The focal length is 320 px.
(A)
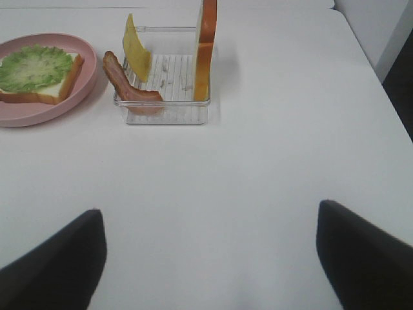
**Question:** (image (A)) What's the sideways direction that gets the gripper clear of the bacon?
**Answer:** right

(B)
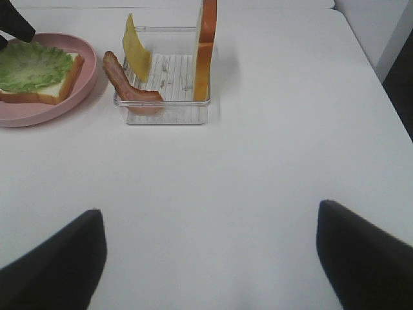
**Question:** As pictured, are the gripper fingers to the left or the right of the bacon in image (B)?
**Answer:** right

